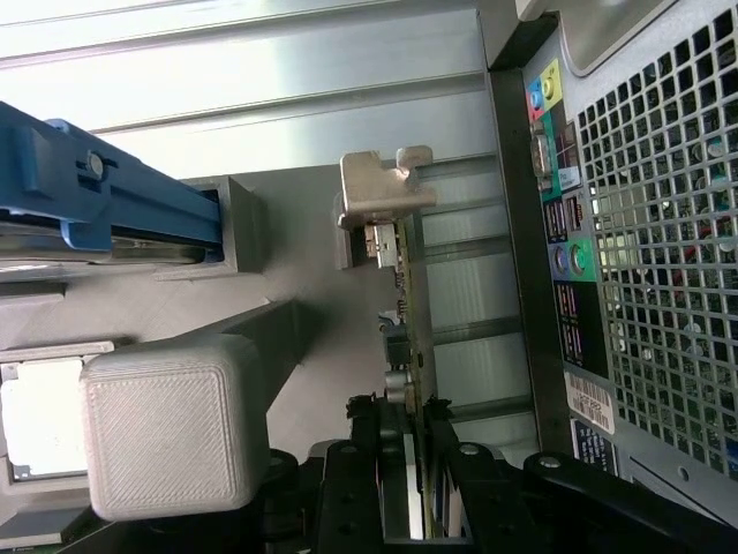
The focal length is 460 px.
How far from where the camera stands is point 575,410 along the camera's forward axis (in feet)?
0.654

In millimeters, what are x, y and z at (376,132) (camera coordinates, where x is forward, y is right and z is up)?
(218, 4, 72)

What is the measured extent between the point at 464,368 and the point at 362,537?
0.159m

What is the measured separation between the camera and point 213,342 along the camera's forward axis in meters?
0.081

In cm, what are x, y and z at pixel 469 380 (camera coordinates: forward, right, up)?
(22.3, 5.0, -4.8)

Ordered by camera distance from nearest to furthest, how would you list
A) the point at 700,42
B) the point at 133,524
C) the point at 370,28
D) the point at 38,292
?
the point at 133,524, the point at 700,42, the point at 38,292, the point at 370,28

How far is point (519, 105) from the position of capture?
20.0 cm

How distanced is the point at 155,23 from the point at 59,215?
0.608ft

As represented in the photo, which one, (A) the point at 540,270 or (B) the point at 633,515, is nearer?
(B) the point at 633,515

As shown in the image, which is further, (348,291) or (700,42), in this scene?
(348,291)

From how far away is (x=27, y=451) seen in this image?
0.199 metres

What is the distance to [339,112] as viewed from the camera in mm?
218

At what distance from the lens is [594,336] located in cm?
17.5

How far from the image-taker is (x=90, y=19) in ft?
0.708

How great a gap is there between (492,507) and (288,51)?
212 mm

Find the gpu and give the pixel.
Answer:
(414,313)

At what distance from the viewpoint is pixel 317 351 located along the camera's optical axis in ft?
0.706
